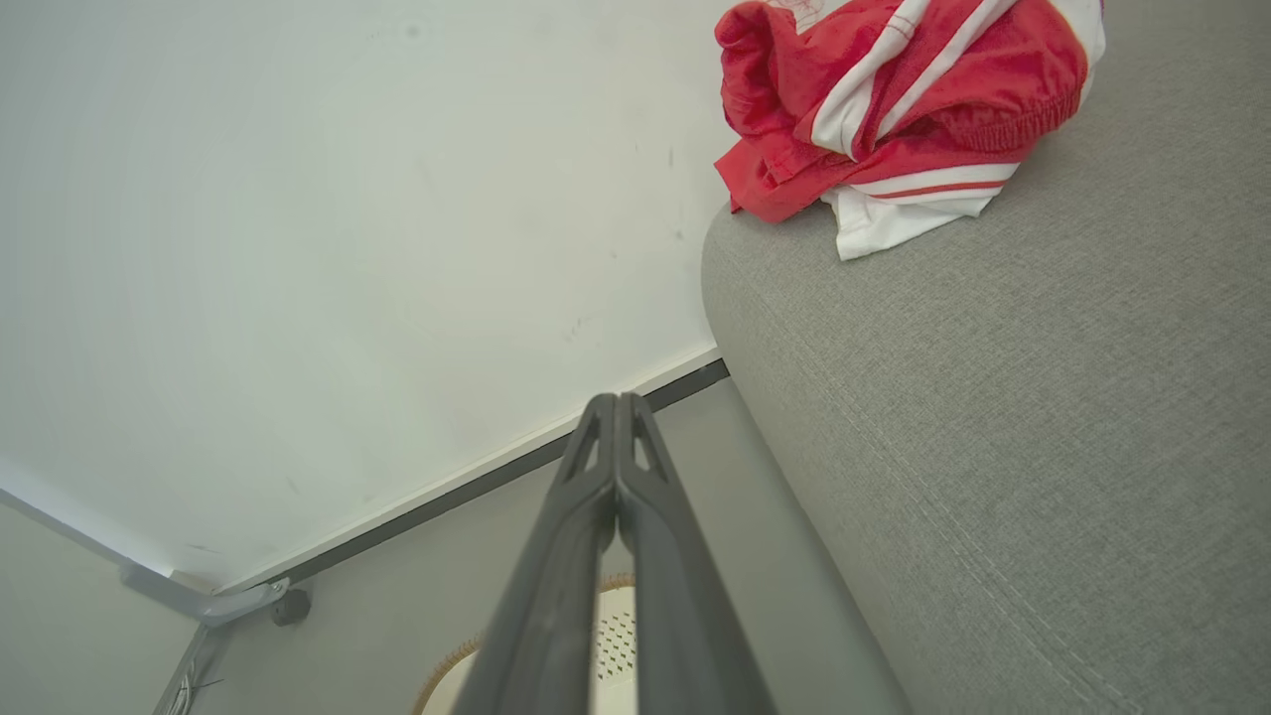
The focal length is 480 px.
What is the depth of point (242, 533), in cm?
83.6
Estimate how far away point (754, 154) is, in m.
0.35
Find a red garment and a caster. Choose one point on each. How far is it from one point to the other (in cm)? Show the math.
Red garment: at (898, 102), depth ≈ 25.9 cm
Caster: at (289, 614), depth ≈ 82.2 cm
Offset in the image plane ≈ 92.4 cm
Depth offset = 82.2 - 25.9 = 56.3 cm
Straight-line distance = √(offset in the image plane² + depth offset²) = √(92.4² + 56.3²) = 108.2 cm
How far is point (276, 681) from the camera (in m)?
0.77
